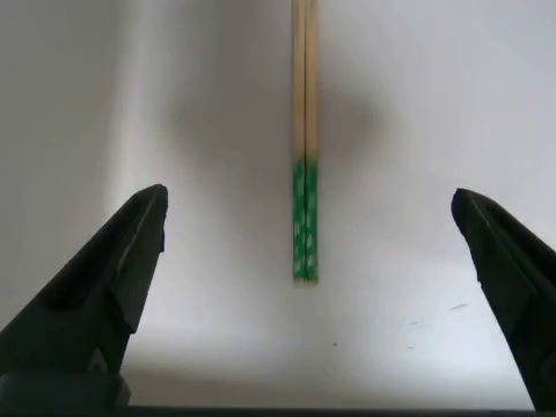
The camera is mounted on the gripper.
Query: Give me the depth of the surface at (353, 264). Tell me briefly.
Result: 0.239m from the camera.
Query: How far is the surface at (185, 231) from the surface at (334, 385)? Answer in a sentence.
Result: I get 0.134m.
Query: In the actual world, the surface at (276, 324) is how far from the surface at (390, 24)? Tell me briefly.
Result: Roughly 0.198m.
